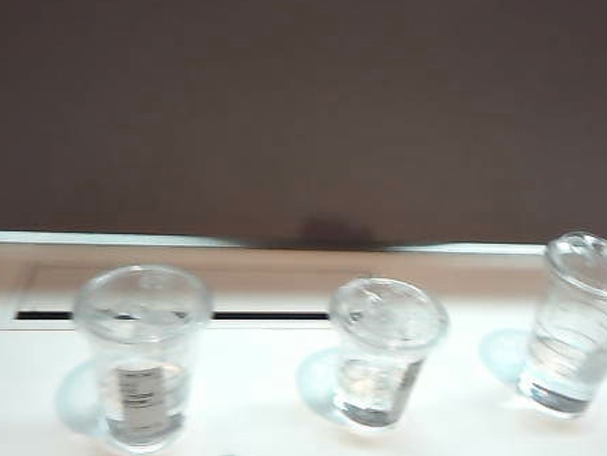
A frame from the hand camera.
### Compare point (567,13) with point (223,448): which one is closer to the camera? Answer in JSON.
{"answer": "point (223,448)"}

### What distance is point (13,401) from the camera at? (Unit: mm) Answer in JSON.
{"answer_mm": 512}

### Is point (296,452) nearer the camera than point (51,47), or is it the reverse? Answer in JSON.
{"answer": "point (296,452)"}

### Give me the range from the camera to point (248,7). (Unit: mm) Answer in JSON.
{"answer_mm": 596}

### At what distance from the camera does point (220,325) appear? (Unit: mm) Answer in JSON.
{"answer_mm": 624}

